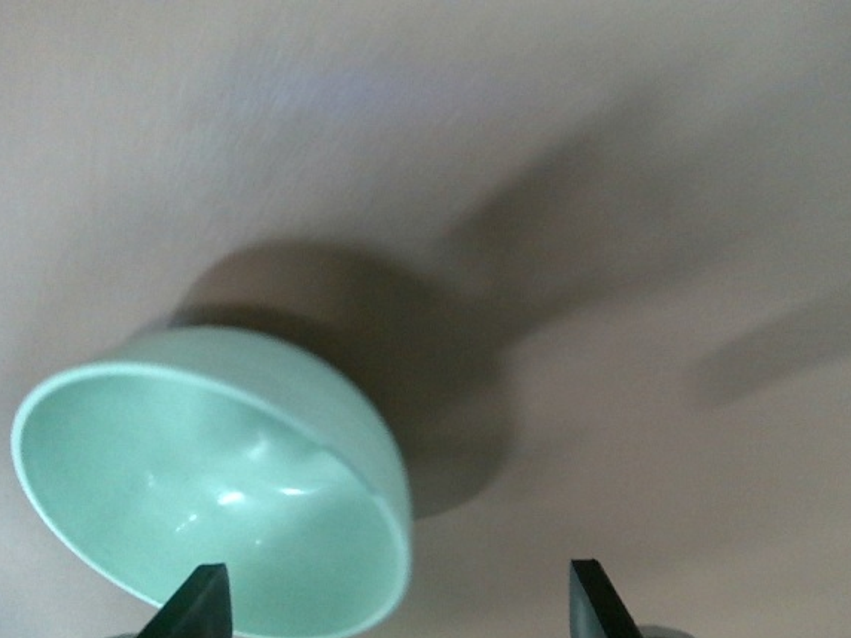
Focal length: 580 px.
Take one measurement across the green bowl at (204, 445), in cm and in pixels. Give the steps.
Actual size ~ 12.3 cm
Edges: (24, 402), (409, 541)
Size in the image = sqrt((409 - 24)**2 + (541 - 402)**2) = 409 px
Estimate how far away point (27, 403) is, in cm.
17.0
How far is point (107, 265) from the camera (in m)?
0.209
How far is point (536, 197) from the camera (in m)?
0.166
